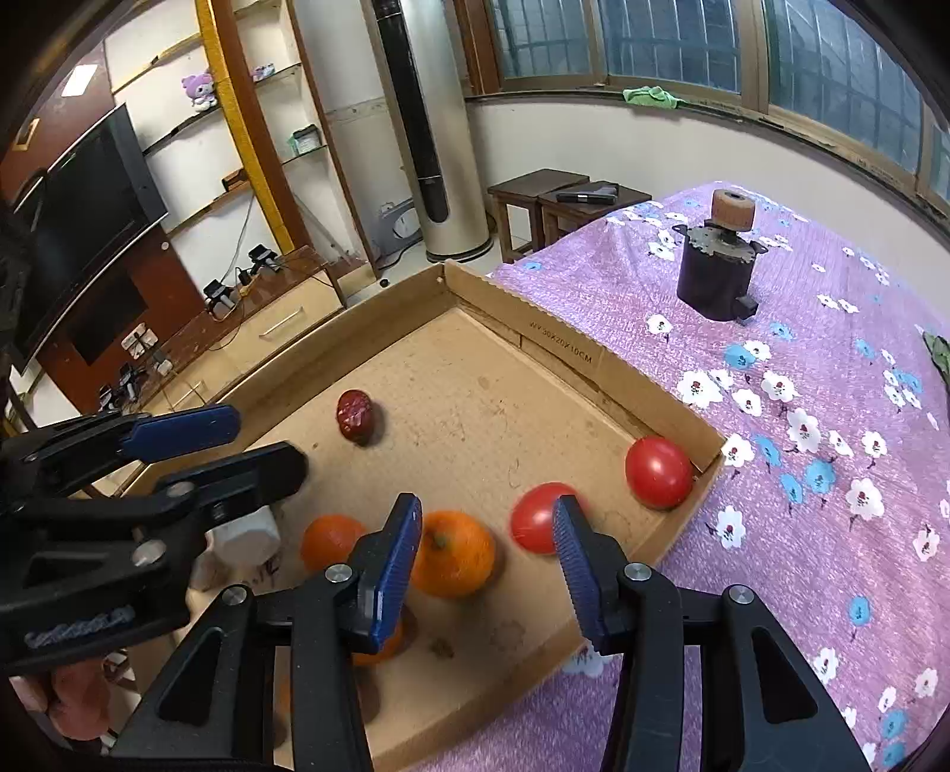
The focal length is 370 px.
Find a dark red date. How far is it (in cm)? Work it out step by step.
Position in the image: (355, 416)
Edges: (355, 389), (355, 442)
Size in the image = 442 - 389 = 53 px
Physical size ≈ 2.8 cm
Distance = focal length * physical size / size in the image = 370 * 2.8 / 53 = 19.5 cm
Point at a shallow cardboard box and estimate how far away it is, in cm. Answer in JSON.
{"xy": [624, 369], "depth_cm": 15.9}
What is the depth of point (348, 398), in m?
0.189
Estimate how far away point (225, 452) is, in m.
0.191
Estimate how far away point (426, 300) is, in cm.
23.9
